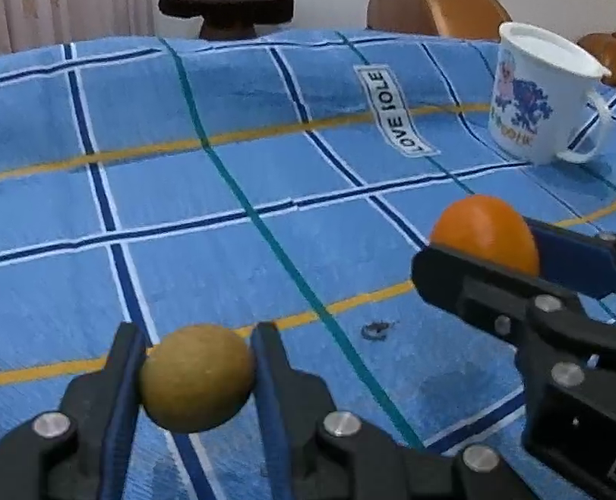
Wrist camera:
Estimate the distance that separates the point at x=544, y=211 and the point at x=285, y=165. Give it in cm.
18.7 centimetres

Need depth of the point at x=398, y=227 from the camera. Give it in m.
0.261 metres

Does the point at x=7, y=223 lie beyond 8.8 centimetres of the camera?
yes

